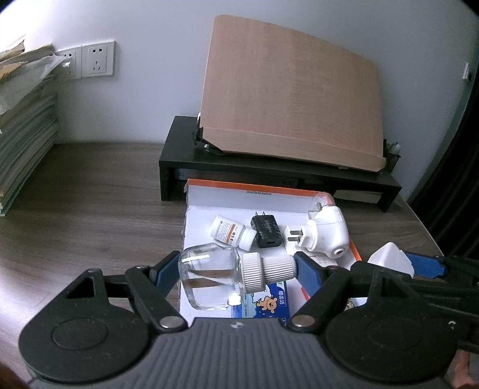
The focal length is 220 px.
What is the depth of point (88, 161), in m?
0.391
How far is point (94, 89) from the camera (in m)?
0.381
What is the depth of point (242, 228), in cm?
28.3
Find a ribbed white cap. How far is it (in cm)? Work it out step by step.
Location: (251, 266)
Edges: (241, 274), (262, 270)
Apparent size = √((262 - 241)² + (274 - 270)²) = 21 px
Real size ≈ 1.2 cm
Depth = focal length × real size / apparent size = 220 × 1.2 / 21 = 12.6 cm
